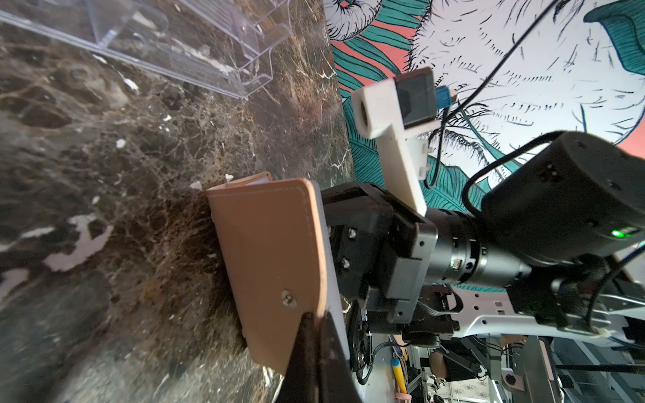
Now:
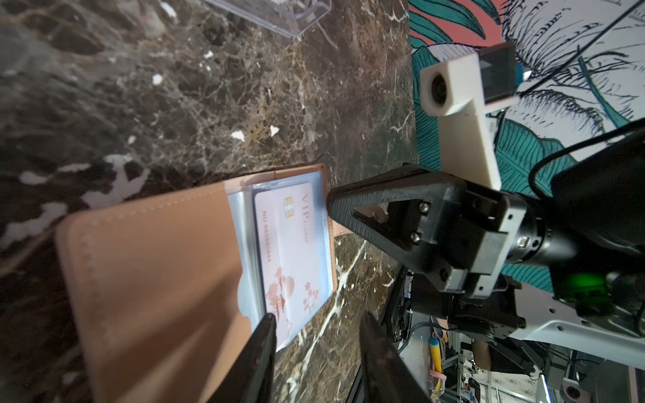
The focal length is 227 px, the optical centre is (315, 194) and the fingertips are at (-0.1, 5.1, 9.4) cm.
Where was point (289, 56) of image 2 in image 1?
[238, 113]
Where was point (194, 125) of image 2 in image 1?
[155, 180]
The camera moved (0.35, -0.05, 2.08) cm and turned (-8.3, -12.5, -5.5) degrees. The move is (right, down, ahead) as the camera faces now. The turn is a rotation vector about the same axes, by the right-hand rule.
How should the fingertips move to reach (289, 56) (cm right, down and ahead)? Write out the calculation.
Same point in image 1: (238, 113)
Lens distortion: small, but non-square pixels can throw off triangulation
Depth by eye: about 15.8 cm
Right of the camera: about -1.8 cm
Down from the camera: about -9.0 cm
Offset = (right, down, depth) - fingertips = (-1.8, -9.0, 15.8) - (-0.1, 5.1, 9.4) = (-1.7, -14.1, 6.4) cm
Between the fingers? no
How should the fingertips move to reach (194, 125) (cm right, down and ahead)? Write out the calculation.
Same point in image 1: (155, 180)
Lens distortion: small
Corrected for the turn = (155, 180) rotated by (8.3, 12.5, 5.5) degrees = (221, 138)
Disparity in x = 221 - 194 = 27 px
Pixels from centre = 221 - 315 = -94 px
Depth = (focal length * move right - pixels from centre * move ahead) / disparity = (227 * 0.35 - (-94) * 2.08) / 27 = (79.45 - (-195.52)) / 27 = 274.97 / 27 = 10.2 cm
Right of the camera: about -5.5 cm
Down from the camera: about -2.9 cm
Offset = (right, down, depth) - fingertips = (-5.5, -2.9, 10.2) - (-0.1, 5.1, 9.4) = (-5.4, -8.0, 0.8) cm
Between the fingers? no
